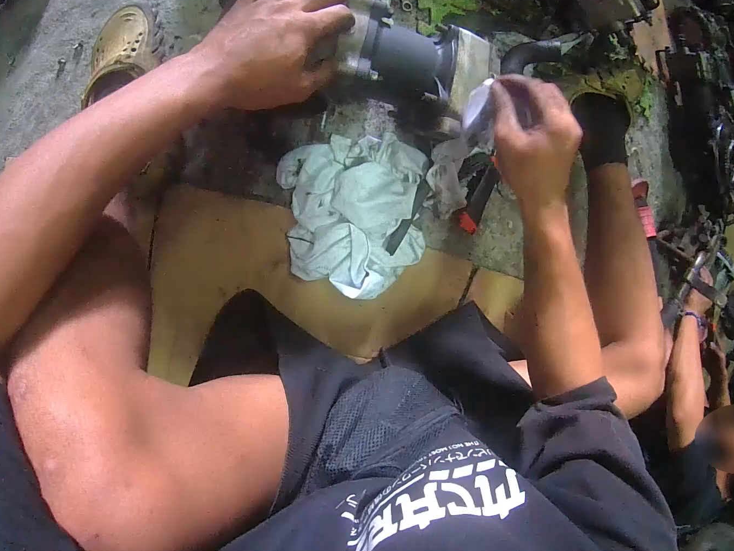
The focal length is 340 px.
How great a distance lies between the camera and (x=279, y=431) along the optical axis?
0.254m

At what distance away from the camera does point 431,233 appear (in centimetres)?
48.4

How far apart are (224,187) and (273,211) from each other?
0.076 m

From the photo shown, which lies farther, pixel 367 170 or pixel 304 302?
pixel 304 302

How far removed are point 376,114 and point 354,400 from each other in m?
0.369

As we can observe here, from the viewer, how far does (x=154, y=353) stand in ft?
1.447

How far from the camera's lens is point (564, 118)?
228 millimetres

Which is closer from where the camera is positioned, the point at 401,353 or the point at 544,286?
the point at 544,286

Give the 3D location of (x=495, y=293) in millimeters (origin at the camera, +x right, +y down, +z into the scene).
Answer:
(214, 28, 531)

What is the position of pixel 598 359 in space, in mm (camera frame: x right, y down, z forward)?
(241, 85, 281)

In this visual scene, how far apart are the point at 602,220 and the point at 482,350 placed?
26.5 centimetres

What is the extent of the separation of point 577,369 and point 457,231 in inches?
10.96

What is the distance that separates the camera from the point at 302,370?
0.348 metres

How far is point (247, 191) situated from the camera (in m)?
0.417

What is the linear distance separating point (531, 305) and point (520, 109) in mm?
193

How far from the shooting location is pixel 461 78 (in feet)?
0.997

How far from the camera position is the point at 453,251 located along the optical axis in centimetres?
49.9

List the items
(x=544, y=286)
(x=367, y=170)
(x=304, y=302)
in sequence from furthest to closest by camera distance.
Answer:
(x=304, y=302)
(x=367, y=170)
(x=544, y=286)

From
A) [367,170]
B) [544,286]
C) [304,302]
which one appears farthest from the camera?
[304,302]

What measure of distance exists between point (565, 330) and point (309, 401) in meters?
0.264

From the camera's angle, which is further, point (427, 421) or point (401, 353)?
point (401, 353)

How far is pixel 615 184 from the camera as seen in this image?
0.377m

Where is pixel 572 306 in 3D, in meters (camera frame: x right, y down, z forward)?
(0.194, 0.027, 0.273)
